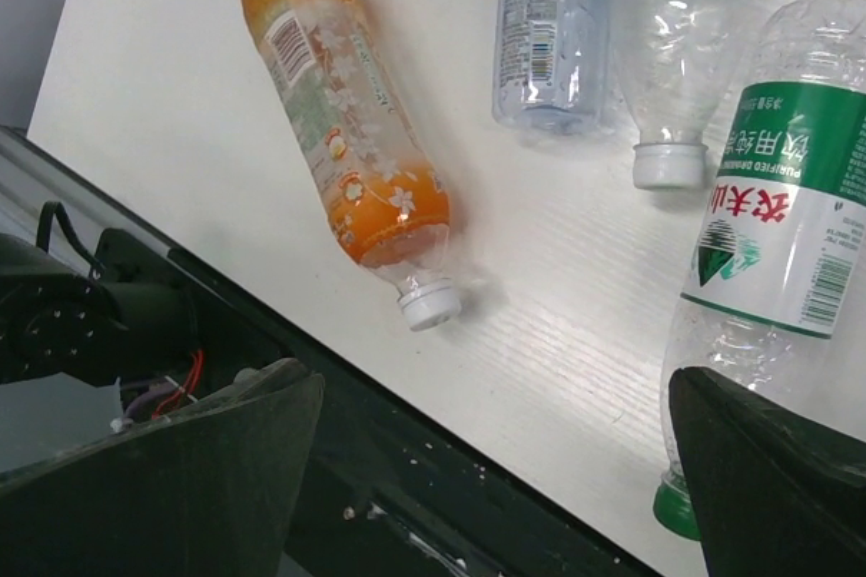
From the TCP, which is closer: the bottle seen at <382, 191> or the green cap seen at <673, 504>?
green cap
